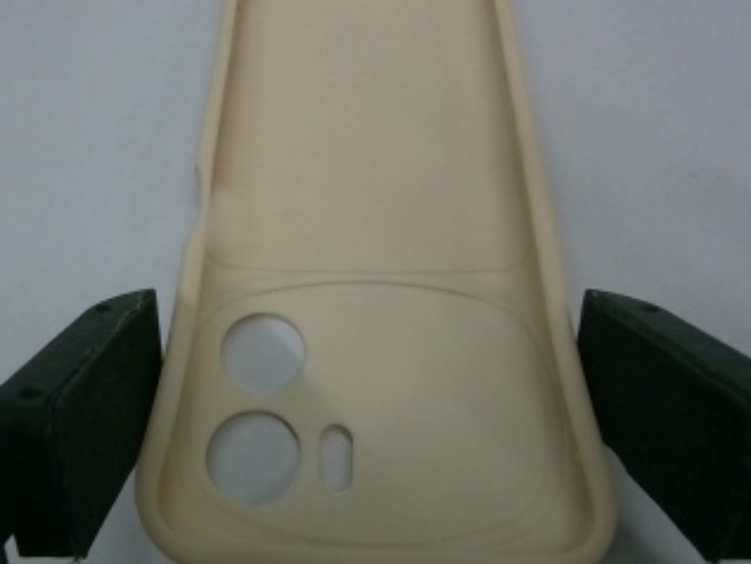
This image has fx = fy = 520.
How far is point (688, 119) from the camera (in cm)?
13.2
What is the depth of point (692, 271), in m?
0.11
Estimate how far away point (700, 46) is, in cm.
14.4
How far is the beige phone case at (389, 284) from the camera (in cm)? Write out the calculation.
True size ≈ 7.3 cm
Edges: (178, 284), (565, 284)
Size in pixels = 565 - 178 = 387 px
Distance from the camera = focal length · true size / size in pixels = 520 · 7.3 / 387 = 9.8 cm
